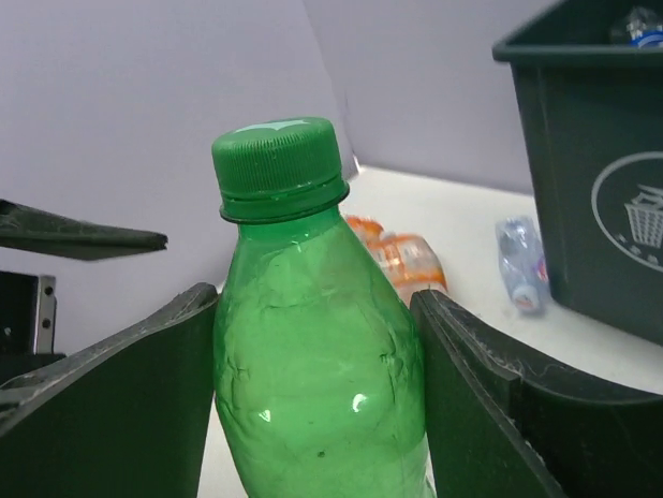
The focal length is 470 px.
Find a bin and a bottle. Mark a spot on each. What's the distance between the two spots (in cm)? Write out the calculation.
Bin: pixel (653, 122), depth: about 35.8 cm
Bottle: pixel (315, 339), depth: about 10.6 cm
Gap in the image plane: about 28.1 cm
Depth gap = 35.8 - 10.6 = 25.2 cm
Straight-line distance = sqrt(gap in the image plane^2 + depth gap^2) = sqrt(28.1^2 + 25.2^2) = 37.7 cm
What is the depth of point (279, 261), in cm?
10.7
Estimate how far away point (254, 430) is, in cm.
11.0
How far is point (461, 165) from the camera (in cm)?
87.8
